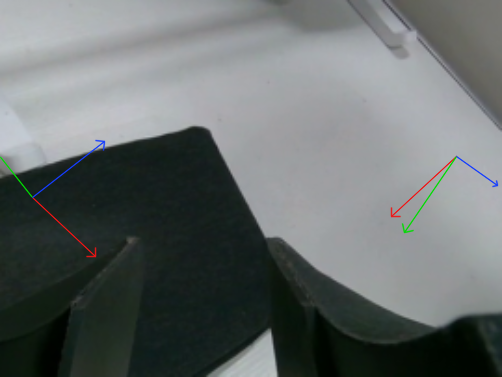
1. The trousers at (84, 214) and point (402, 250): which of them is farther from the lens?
point (402, 250)
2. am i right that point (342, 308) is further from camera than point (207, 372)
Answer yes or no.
no
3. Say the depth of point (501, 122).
62.5 cm
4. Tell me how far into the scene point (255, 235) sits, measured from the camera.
33.8 cm
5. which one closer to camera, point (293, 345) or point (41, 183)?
point (293, 345)
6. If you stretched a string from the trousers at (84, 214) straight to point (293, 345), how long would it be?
23.8 cm
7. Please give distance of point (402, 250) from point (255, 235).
17.2 cm
